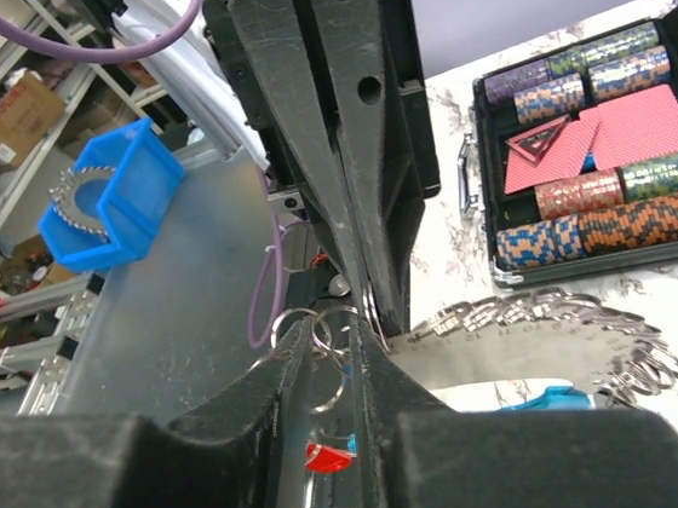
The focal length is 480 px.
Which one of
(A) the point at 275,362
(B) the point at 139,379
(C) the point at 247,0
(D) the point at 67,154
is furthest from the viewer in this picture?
(D) the point at 67,154

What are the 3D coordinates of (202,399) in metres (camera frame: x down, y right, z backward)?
(0.168, -0.157, -0.545)

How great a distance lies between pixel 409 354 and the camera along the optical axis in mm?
160

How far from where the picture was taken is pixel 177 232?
2.556ft

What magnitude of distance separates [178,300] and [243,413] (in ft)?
2.077

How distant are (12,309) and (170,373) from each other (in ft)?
1.492

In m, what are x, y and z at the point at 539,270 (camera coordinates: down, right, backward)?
(0.014, 0.171, -0.401)

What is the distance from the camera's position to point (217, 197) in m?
0.779

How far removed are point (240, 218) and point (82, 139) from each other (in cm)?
229.9

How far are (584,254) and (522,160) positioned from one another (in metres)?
0.141

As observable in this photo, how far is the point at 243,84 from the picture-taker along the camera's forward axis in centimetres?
18.3

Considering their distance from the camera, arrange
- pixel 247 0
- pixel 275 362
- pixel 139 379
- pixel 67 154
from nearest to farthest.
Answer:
pixel 275 362, pixel 247 0, pixel 139 379, pixel 67 154

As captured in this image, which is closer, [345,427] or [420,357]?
[420,357]

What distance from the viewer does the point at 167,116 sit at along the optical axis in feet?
9.047

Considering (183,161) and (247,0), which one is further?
(183,161)

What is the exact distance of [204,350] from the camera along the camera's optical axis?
591 millimetres

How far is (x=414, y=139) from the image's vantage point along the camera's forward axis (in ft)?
0.634

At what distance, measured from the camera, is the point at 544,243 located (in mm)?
402

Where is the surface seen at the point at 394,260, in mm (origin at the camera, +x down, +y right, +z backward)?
(3, 20, -173)

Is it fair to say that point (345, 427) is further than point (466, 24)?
No

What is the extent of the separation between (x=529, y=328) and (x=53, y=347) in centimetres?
74.8

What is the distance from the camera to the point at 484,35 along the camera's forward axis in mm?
663

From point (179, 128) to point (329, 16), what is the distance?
2.744 metres
